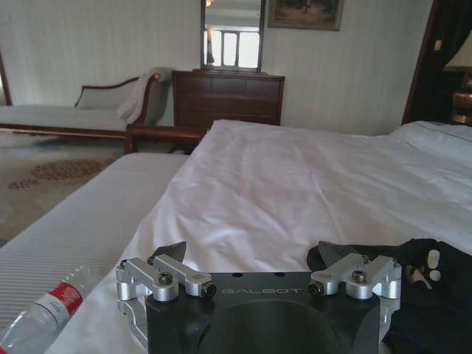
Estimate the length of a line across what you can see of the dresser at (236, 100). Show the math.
True size ≈ 113.2 cm
Edges: (174, 97), (282, 103)
Size in pixels = √((282 − 174)² + (103 − 97)²) = 108 px
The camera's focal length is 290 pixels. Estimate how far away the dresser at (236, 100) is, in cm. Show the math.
Distance from the camera = focal length × true size ÷ size in pixels = 290 × 113.2 ÷ 108 = 304.0 cm
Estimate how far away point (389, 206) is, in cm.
72.0
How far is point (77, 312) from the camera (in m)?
0.365
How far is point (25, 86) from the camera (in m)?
3.472
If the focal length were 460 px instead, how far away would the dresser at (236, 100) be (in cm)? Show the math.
Distance from the camera = focal length × true size ÷ size in pixels = 460 × 113.2 ÷ 108 = 482.1 cm
